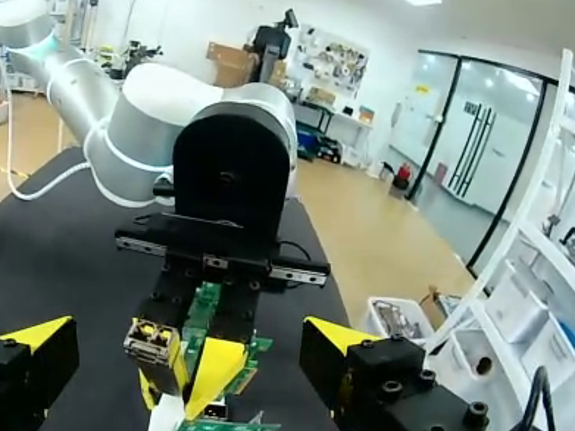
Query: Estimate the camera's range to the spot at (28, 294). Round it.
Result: 12 in
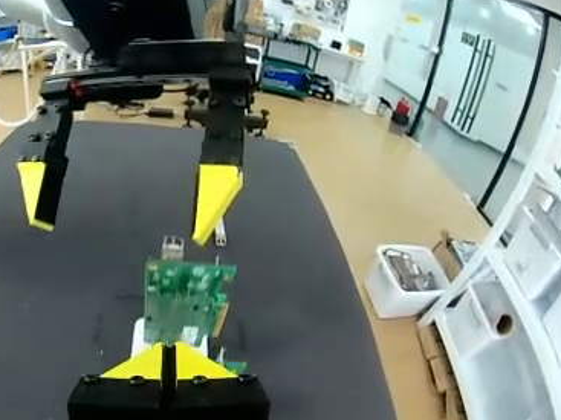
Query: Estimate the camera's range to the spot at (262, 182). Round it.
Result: 24 in
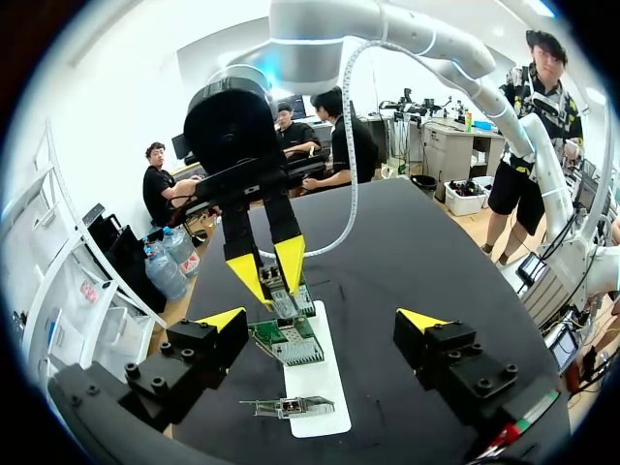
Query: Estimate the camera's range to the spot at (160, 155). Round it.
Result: 53 in
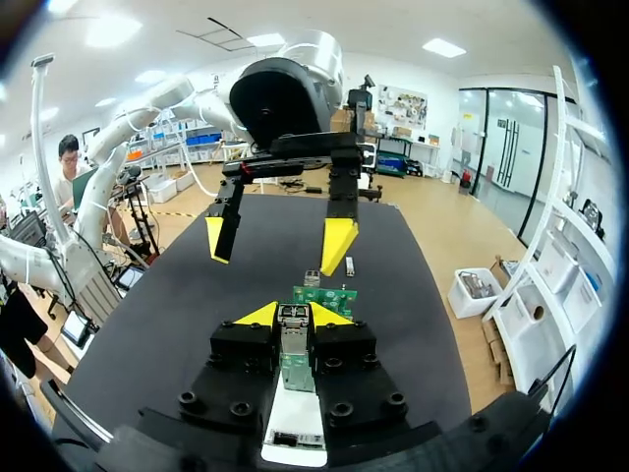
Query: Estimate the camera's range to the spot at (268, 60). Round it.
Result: 5 in
